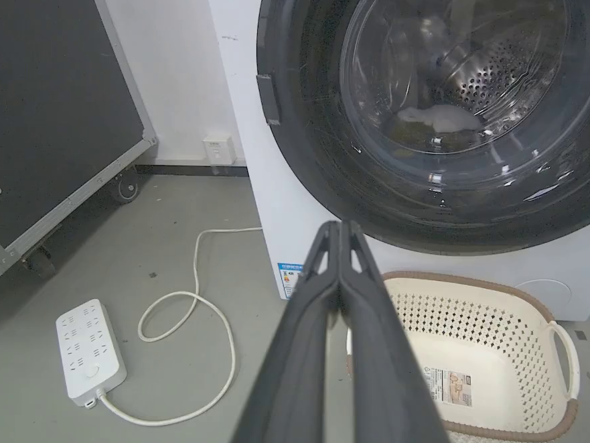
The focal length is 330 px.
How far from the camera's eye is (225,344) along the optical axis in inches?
27.97

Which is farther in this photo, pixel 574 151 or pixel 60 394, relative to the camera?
pixel 60 394

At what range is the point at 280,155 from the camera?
1.631ft

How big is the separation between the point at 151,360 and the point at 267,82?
0.606 m

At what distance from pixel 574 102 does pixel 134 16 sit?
3.746 ft

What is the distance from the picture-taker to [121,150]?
112.1 centimetres

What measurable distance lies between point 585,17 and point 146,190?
1.320 m

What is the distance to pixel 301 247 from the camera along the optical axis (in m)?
0.612

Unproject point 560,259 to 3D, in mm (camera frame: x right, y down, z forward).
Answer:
(432, 63, 479)

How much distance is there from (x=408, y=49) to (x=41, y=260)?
1021 millimetres

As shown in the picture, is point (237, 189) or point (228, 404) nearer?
point (228, 404)

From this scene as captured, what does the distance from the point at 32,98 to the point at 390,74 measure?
2.777 ft

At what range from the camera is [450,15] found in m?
0.350

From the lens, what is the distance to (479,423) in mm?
492

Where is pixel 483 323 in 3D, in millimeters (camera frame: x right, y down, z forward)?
(341, 188, 561)

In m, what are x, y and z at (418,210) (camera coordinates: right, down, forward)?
(0.177, -0.015, 0.453)

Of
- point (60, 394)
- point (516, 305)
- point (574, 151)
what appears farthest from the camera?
point (60, 394)

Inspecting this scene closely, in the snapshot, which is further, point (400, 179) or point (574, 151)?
point (400, 179)

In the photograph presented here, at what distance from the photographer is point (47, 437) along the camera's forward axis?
62.6 cm

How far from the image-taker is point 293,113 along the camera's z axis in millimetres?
420

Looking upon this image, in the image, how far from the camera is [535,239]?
40.8 centimetres

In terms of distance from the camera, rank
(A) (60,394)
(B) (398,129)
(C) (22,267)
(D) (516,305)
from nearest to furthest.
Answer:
(B) (398,129), (D) (516,305), (A) (60,394), (C) (22,267)

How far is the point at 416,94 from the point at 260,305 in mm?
558
